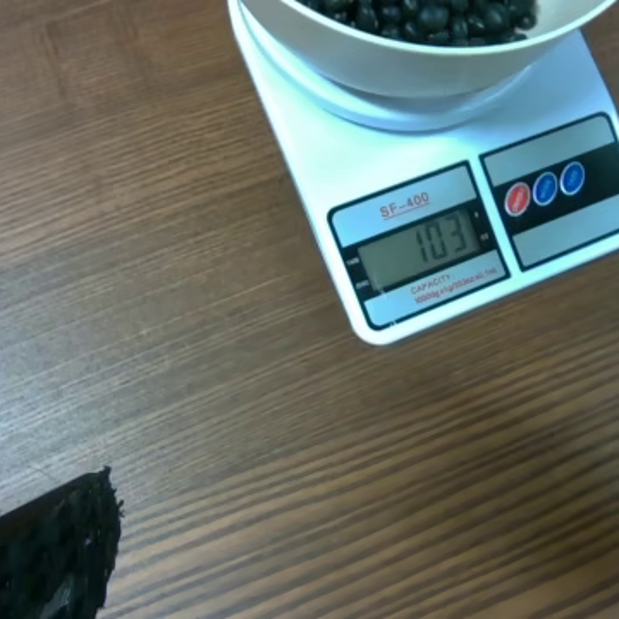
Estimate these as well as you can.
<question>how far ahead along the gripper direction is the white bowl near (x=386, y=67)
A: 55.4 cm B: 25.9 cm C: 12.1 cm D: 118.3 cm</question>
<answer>C</answer>
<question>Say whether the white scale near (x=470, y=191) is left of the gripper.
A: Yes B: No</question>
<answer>B</answer>
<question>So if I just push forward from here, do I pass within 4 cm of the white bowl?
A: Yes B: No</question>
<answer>B</answer>
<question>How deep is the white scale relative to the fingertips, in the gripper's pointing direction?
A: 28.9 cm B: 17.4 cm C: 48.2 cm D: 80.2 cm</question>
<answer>B</answer>
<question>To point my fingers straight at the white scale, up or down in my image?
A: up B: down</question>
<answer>A</answer>
